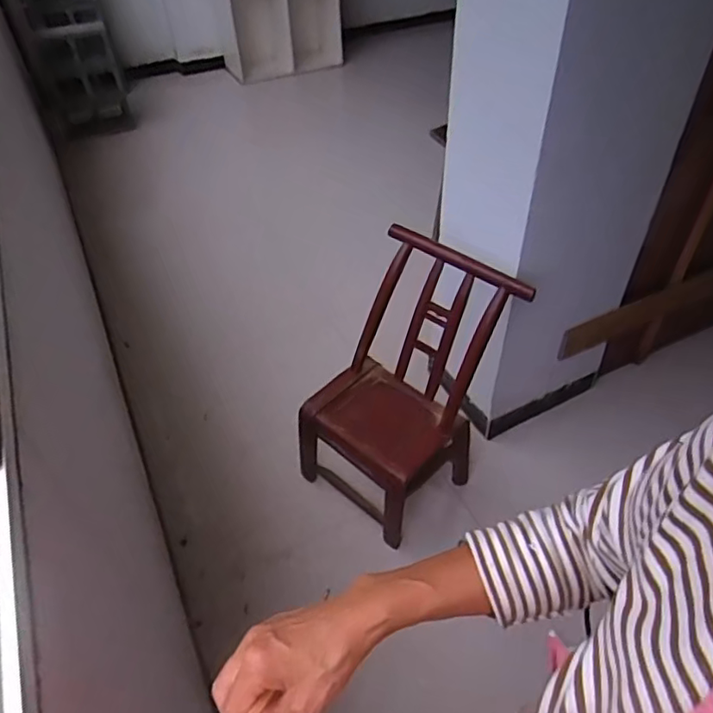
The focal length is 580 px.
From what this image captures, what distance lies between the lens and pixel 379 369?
61.27 inches

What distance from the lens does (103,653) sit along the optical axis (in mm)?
1195

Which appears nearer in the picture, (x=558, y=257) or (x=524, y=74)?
(x=524, y=74)

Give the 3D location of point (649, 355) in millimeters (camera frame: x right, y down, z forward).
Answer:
(1000, -3, 1963)

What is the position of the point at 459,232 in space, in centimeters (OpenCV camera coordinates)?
(25.5, -30.6, 141.6)

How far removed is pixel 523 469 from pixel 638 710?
1.549 m

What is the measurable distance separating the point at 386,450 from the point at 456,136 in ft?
2.409

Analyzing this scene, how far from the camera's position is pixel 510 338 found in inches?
61.90

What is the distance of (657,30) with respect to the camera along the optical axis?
3.691 ft

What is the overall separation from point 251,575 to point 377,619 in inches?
45.37

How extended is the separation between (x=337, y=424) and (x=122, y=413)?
70.4cm

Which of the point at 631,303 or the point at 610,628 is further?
the point at 631,303

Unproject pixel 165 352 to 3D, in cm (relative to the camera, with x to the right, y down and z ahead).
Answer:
(-66.2, -1.5, 202.0)

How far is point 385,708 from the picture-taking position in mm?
1202

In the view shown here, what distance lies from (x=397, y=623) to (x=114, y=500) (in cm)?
130.3

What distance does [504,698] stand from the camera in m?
1.207

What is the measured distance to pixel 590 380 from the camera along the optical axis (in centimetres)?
185.4

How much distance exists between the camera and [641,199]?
154.7 centimetres

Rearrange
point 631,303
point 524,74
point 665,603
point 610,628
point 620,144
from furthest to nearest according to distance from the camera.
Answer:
point 631,303, point 620,144, point 524,74, point 610,628, point 665,603

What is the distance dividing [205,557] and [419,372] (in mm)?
892

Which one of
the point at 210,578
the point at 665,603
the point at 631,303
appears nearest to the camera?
the point at 665,603

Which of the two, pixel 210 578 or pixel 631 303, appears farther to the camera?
pixel 631 303

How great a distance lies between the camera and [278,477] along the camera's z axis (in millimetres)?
1683
